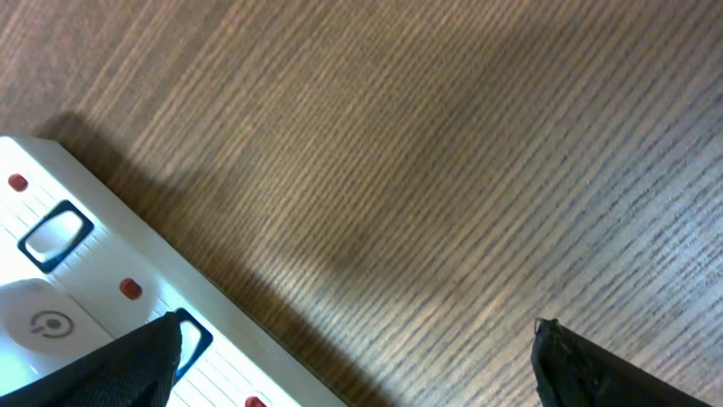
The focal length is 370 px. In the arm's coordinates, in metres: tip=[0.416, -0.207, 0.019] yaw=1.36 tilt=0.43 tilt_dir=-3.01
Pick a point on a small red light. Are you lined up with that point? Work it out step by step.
Small red light: pixel (18, 182)
Where the gripper would land: (371, 303)
Error right in the picture ≈ -0.116 m
Error up in the picture ≈ 0.041 m
Picture right, in the arm's axes = (cos(yaw), sin(yaw)) = (cos(1.36), sin(1.36)) = (0.209, 0.978)
Picture up, in the arm's axes = (-sin(yaw), cos(yaw)) = (-0.978, 0.209)
Move = error right * picture right + error up * picture up = -0.116 * (0.209, 0.978) + 0.041 * (-0.978, 0.209) = (-0.064, -0.105) m
Goal = tip + move = (0.416, -0.207) + (-0.064, -0.105) = (0.352, -0.312) m
Distance to move = sqrt((-0.064)^2 + (-0.105)^2) = 0.123 m
Lined up (within 0.02 m)? 0.123 >= 0.02, so no
